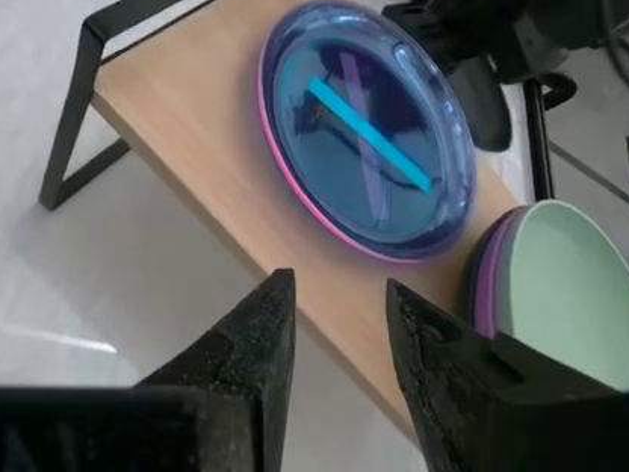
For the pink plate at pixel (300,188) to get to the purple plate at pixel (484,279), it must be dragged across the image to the right.
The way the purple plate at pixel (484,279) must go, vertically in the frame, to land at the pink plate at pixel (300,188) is up.
